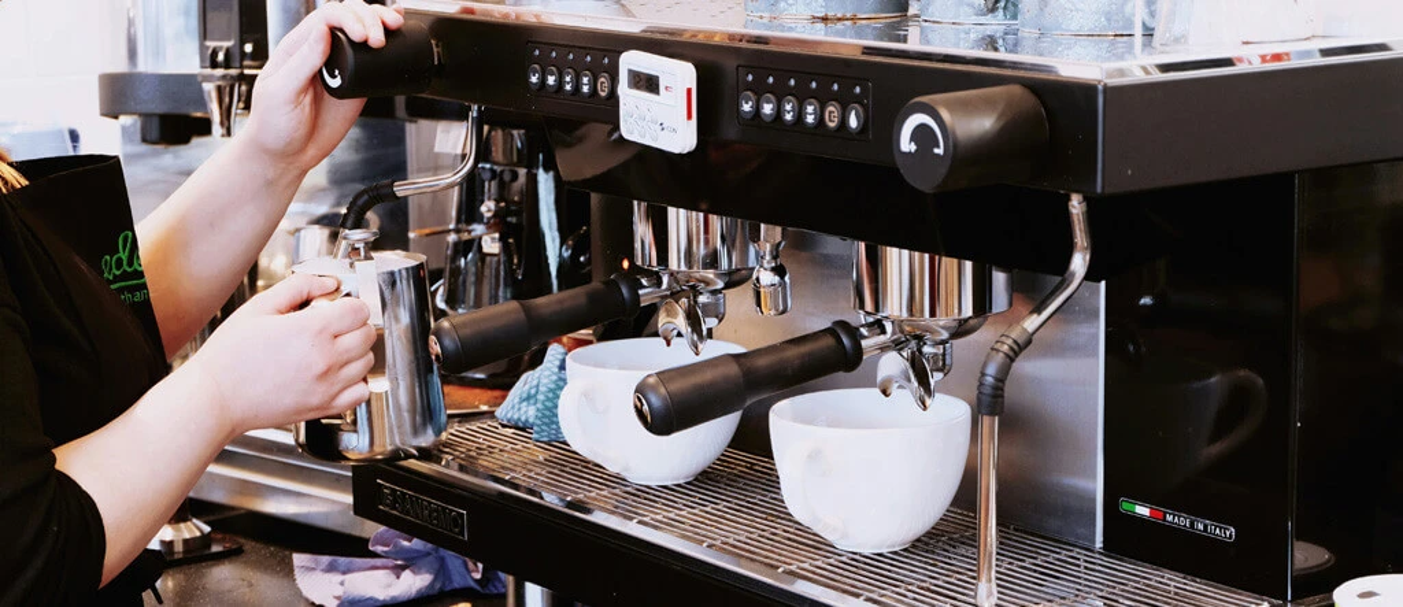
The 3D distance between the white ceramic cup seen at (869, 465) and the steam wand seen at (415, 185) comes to 0.38 m.
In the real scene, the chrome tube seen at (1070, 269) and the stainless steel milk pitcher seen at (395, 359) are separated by 0.49 m, point to point.
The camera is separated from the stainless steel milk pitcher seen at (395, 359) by 1.54 m.
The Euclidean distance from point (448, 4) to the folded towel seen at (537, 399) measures 0.27 m.
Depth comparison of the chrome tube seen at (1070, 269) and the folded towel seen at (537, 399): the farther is the folded towel.
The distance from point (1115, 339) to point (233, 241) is 0.54 m.
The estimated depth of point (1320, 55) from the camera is 1.19 m.
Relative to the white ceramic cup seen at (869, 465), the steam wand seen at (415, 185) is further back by 0.22 m.
